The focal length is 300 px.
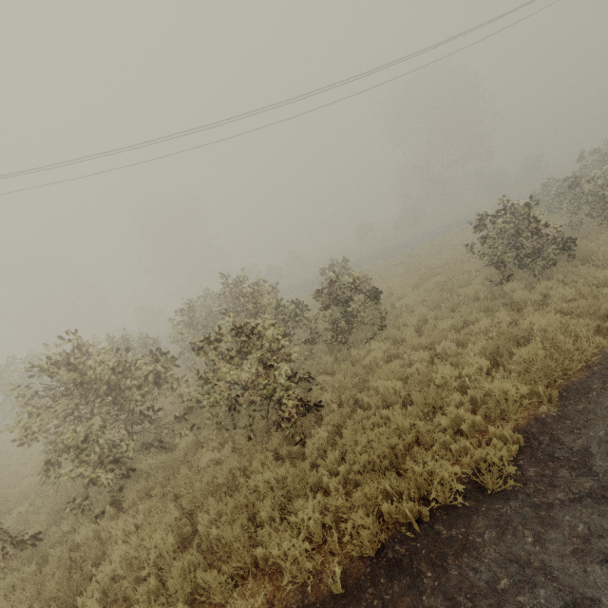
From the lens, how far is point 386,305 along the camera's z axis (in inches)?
494

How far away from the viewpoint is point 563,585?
3115 millimetres

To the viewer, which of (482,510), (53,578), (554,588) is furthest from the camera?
(53,578)

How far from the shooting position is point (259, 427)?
7.43 m

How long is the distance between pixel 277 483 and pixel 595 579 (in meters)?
4.23

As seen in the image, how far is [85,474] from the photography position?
598 cm

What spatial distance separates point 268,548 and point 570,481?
4.17m

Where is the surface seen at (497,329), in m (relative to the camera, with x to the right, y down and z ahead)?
(4.97, 0.65, 7.81)

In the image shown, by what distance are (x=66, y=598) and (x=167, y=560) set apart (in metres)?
1.73

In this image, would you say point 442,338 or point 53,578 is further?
point 442,338

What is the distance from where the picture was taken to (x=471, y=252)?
11172mm

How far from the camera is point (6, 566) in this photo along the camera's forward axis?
546 centimetres

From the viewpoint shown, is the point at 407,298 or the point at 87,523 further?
the point at 407,298

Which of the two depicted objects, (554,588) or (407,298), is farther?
(407,298)

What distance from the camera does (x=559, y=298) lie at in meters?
8.16

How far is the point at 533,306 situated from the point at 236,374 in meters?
8.12

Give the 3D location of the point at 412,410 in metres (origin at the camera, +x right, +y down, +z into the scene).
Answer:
(2.11, 2.08, 5.91)

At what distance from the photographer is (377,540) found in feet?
13.3

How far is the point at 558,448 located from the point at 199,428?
24.8ft

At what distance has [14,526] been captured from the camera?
22.0 ft

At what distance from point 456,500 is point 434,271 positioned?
11.5 m

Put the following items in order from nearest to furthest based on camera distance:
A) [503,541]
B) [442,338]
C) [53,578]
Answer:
[503,541]
[53,578]
[442,338]
